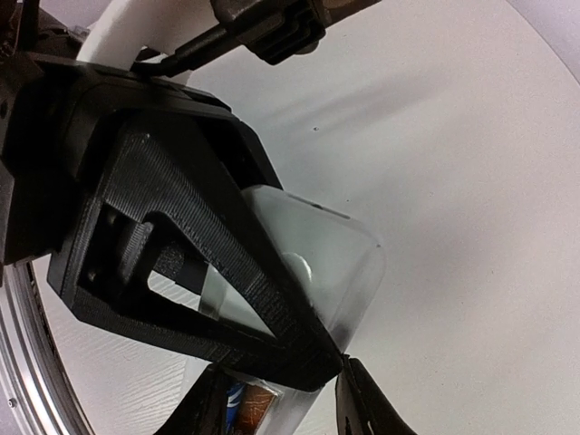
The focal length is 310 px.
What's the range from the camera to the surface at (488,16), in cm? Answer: 28.7
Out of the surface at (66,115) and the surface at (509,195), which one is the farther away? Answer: surface at (509,195)
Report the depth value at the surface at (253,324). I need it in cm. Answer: 8.1
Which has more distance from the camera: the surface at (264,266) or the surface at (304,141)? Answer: surface at (304,141)
